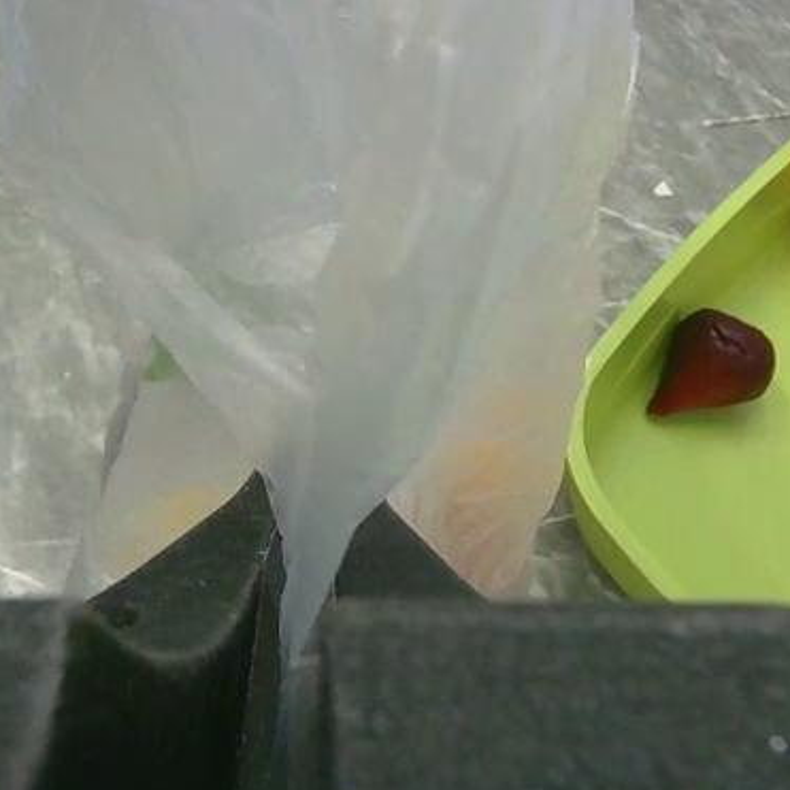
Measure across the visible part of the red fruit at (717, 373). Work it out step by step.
Actual span ~ 4.9 cm
Edges: (666, 357), (765, 389)
Span in the image = sqrt((765 - 666)**2 + (389 - 357)**2) = 104 px
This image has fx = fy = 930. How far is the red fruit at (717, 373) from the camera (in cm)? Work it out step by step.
Depth = focal length * actual span / span in the image = 930 * 4.9 / 104 = 43.8 cm
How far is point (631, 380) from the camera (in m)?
0.452
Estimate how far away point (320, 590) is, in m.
0.083
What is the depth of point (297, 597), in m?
0.082
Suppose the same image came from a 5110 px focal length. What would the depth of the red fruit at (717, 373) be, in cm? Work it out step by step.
Depth = focal length * actual span / span in the image = 5110 * 4.9 / 104 = 240.8 cm
